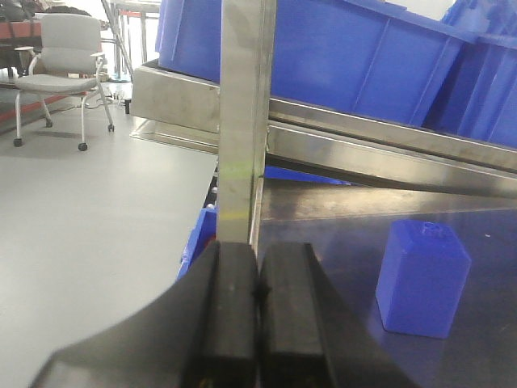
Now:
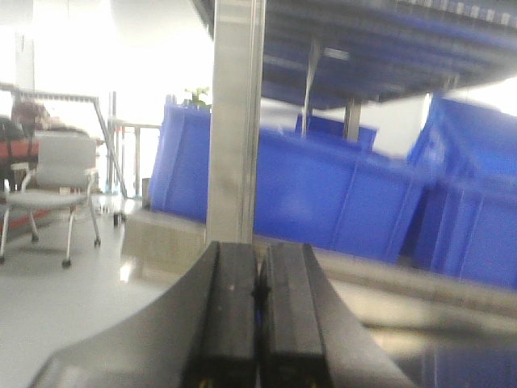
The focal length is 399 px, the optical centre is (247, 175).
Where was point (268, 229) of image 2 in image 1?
[286, 90]
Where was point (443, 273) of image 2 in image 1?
[470, 137]
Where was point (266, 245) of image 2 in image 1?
[285, 103]
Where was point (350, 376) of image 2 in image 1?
on the gripper
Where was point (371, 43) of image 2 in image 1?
out of view
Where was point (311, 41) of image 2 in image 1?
out of view
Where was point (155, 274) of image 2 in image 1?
[168, 135]
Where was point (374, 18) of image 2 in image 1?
out of view
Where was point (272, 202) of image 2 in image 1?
[292, 60]
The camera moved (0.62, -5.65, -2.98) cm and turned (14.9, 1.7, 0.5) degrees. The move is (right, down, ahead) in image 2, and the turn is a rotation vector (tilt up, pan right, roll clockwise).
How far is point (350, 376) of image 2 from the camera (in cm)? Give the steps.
In image 1: it moves with the camera, so can't triangulate
Estimated depth: about 6.4 cm
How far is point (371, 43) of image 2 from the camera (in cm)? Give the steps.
In image 1: out of view, so can't triangulate
Estimated depth: about 107.7 cm
